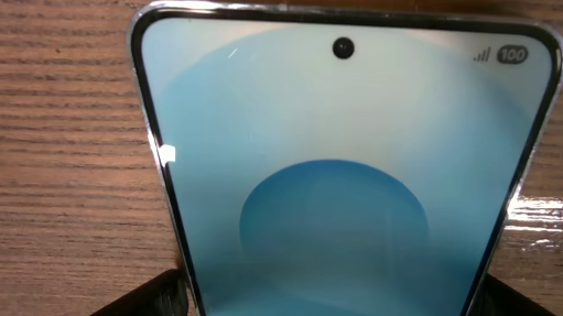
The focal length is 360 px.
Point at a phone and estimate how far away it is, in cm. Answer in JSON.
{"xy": [346, 122], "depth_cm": 6.3}
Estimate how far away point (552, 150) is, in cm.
7.5
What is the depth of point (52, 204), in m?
0.087
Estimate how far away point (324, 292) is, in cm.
8.5
